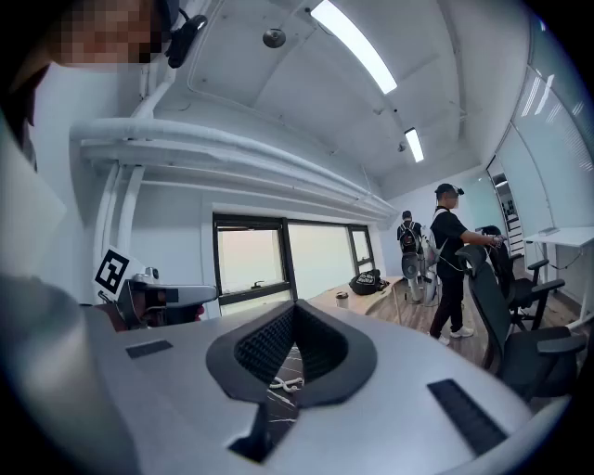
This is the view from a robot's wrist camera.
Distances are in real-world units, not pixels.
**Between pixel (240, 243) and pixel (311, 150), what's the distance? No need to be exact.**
Around 186 cm

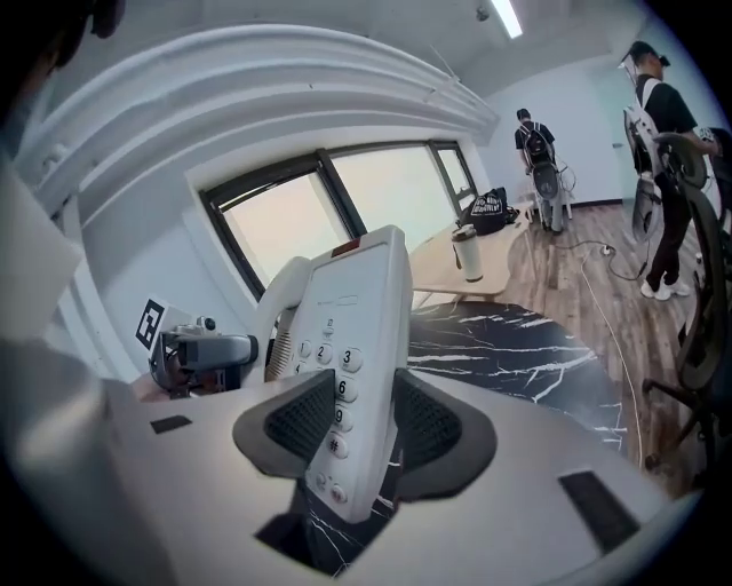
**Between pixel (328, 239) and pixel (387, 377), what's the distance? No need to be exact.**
Around 137 cm

